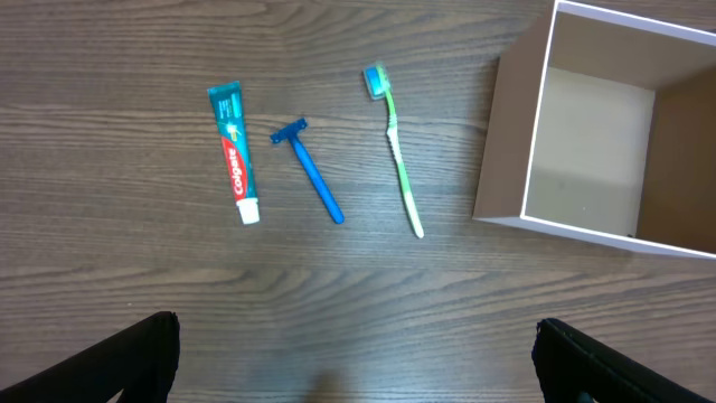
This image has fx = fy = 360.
- If the gripper swept sideways toward the Colgate toothpaste tube, which of its sides, right or left, would the gripper reach first, as seen from the camera?
- Right
- As the camera sees it, are both 'the gripper isn't left of the Colgate toothpaste tube' and 'the Colgate toothpaste tube isn't right of the gripper' true?
- Yes
